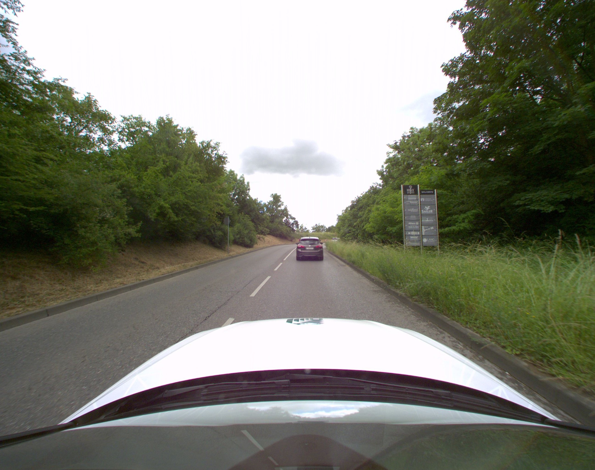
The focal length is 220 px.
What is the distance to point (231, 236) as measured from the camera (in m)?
19.4

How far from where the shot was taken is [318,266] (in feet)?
37.3

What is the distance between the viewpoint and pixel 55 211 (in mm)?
6394

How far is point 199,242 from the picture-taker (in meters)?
17.5

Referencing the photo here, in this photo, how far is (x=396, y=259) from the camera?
223 inches

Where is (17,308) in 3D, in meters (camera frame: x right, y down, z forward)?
(-5.59, 1.46, 4.38)

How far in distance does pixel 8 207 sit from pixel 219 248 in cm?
1404

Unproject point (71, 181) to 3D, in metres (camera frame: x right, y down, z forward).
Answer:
(-7.57, -1.70, 7.31)

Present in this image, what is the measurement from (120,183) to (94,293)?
537 cm

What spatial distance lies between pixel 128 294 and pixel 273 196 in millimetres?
50758

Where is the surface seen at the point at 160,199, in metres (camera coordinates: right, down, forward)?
(-6.59, -1.56, 10.41)

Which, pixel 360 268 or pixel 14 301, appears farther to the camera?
pixel 360 268

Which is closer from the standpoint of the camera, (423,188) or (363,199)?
(423,188)

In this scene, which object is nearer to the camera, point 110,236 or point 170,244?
point 110,236

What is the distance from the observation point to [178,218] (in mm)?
10494

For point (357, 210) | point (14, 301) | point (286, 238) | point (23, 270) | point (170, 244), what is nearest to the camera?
point (14, 301)

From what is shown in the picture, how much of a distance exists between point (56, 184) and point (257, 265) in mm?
7863

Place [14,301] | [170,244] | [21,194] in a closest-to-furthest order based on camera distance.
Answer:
[14,301]
[21,194]
[170,244]

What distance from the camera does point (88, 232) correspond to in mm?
7224

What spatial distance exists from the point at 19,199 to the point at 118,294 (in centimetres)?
356

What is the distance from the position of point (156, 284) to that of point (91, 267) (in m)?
2.76

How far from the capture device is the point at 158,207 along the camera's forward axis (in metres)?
10.2

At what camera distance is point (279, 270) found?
33.1ft
